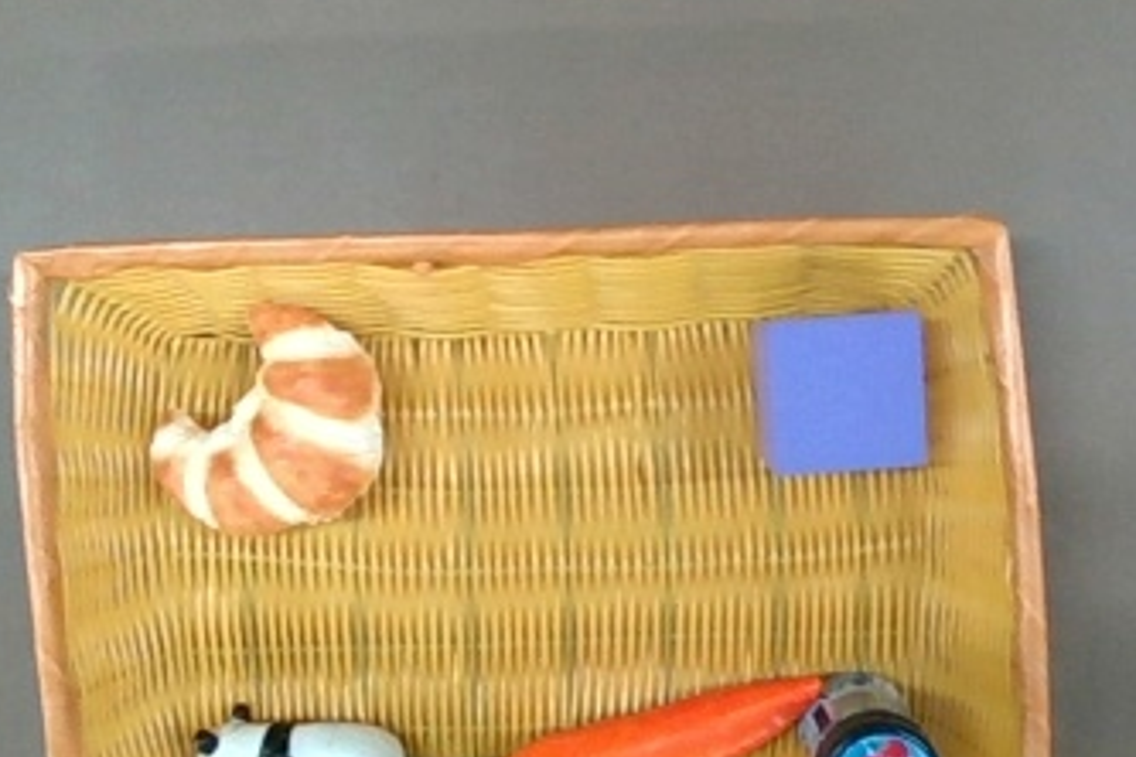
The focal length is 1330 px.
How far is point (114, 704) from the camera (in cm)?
54.6
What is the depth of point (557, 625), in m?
0.578
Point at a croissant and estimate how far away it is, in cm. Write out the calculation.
Location: (295, 455)
Endpoints: (210, 524), (356, 344)
Apparent size = sqrt((356 - 210)**2 + (524 - 344)**2) = 232 px
Physical size ~ 9.5 cm
Distance from the camera = focal length * physical size / apparent size = 1330 * 9.5 / 232 = 54.5 cm
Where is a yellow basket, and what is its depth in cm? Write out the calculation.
Location: (574, 547)
Endpoints: (33, 603), (1039, 568)
Apparent size = sqrt((1039 - 33)**2 + (603 - 568)**2) = 1007 px
Physical size ~ 39.5 cm
Distance from the camera = focal length * physical size / apparent size = 1330 * 39.5 / 1007 = 52.2 cm
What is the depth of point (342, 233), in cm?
57.8
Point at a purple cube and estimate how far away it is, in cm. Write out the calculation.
Location: (840, 383)
Endpoints: (757, 399), (924, 388)
Apparent size = sqrt((924 - 757)**2 + (399 - 388)**2) = 167 px
Physical size ~ 6.5 cm
Distance from the camera = focal length * physical size / apparent size = 1330 * 6.5 / 167 = 51.8 cm
